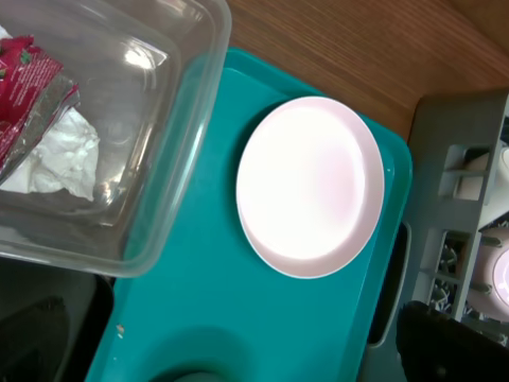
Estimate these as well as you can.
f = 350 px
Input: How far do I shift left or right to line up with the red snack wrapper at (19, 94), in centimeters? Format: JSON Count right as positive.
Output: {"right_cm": -13.3}
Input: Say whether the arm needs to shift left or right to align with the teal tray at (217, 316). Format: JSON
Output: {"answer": "left"}
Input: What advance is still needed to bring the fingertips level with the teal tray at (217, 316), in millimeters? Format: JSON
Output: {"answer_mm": 184}
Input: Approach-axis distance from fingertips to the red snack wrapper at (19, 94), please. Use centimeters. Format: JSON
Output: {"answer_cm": 14.5}
